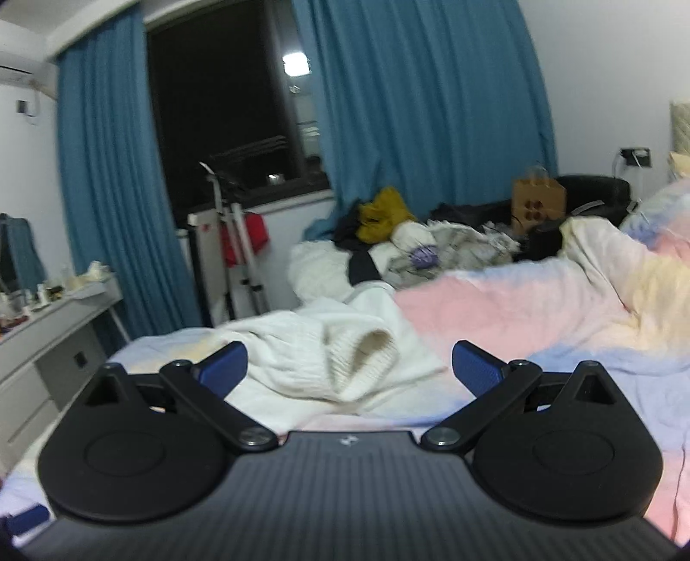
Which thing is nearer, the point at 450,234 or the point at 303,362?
the point at 303,362

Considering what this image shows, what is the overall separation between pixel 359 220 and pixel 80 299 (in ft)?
5.132

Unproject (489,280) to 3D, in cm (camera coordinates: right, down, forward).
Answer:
(29.6, 2.1, 64.0)

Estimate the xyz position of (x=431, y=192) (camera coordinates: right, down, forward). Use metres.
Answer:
(0.438, -0.422, 1.666)

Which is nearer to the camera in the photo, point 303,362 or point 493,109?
point 303,362

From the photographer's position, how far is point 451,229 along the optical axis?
1.241 m

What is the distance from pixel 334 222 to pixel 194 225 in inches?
28.73

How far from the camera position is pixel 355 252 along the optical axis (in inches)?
52.26

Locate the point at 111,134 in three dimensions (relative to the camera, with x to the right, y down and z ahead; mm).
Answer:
(-1522, -867, 1482)

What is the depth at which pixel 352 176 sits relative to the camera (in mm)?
1578

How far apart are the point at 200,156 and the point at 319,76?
2.886ft

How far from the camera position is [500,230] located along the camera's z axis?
1.517 m

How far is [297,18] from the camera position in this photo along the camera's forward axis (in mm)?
1358

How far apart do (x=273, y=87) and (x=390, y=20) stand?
2.637 ft

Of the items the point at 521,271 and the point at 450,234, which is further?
the point at 450,234

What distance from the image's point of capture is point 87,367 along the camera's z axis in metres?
1.546

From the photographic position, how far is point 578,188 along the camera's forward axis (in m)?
1.299

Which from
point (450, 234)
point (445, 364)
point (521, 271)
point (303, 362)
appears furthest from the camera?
point (450, 234)

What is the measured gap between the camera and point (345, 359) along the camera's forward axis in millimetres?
423

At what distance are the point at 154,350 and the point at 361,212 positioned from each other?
1.040m

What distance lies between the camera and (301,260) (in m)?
1.400

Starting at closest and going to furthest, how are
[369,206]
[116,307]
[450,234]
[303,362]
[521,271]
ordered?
[303,362]
[521,271]
[450,234]
[369,206]
[116,307]

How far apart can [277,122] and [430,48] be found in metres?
0.992
